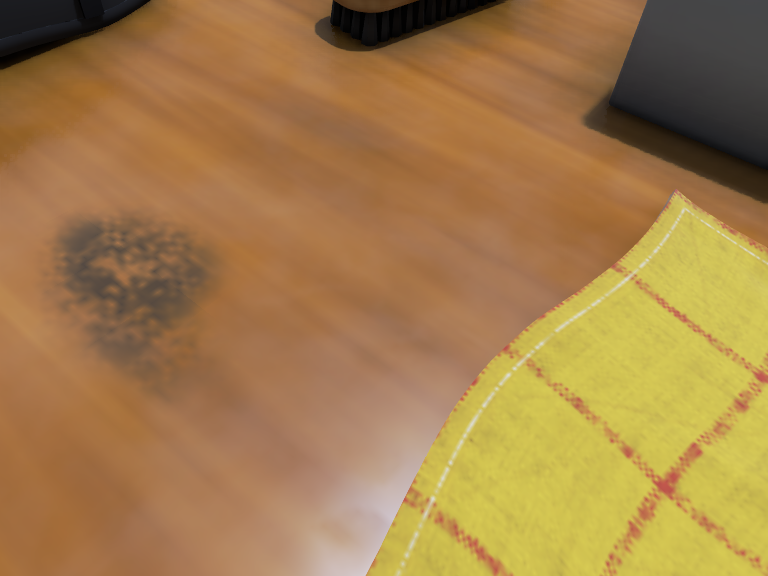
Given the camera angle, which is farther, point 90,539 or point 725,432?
point 725,432

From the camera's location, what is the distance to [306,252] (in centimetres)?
23.5

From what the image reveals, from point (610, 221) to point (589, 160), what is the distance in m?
0.041

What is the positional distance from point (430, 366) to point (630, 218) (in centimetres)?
11.7

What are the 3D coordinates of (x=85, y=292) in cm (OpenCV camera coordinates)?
(-10.2, 0.2, 21.5)

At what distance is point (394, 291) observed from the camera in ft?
0.737

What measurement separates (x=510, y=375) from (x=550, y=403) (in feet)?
0.049

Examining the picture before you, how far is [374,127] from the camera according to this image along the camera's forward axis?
0.291 m

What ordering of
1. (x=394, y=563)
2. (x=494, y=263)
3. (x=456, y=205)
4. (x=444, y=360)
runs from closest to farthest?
(x=394, y=563) < (x=444, y=360) < (x=494, y=263) < (x=456, y=205)

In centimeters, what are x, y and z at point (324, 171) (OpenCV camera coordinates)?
(-2.5, -5.0, 26.7)

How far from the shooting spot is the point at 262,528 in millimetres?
166

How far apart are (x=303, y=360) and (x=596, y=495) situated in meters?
0.096

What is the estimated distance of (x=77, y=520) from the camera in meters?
0.165

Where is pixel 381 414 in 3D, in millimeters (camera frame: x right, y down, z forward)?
(-1, 39, 191)

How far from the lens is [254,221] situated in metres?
0.244

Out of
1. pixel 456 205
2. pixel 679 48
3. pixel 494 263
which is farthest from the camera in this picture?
pixel 679 48

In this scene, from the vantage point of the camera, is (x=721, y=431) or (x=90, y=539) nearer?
(x=90, y=539)

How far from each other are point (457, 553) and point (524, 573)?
0.018 metres

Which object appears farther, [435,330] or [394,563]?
[435,330]

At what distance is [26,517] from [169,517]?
37 mm

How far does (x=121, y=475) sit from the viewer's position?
17.3 centimetres

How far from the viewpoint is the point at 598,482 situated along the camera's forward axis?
18.0 cm

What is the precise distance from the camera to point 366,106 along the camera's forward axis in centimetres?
30.2
